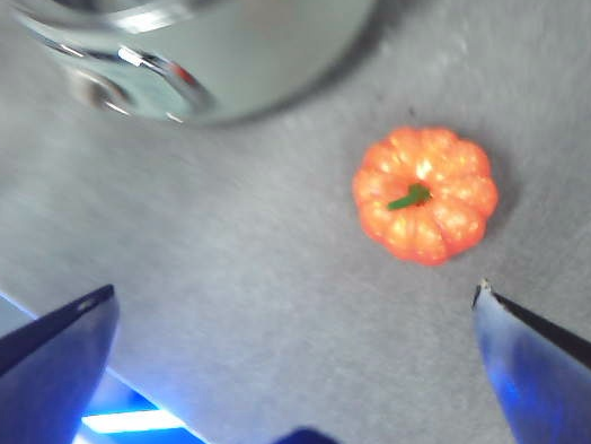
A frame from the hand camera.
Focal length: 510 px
Input: The pumpkin at (425, 193) left of the gripper?
Output: No
Input: If the end effector travels 10 cm straight along where it's pointed, does it stop short of the pumpkin at (425, 193)?
Output: Yes
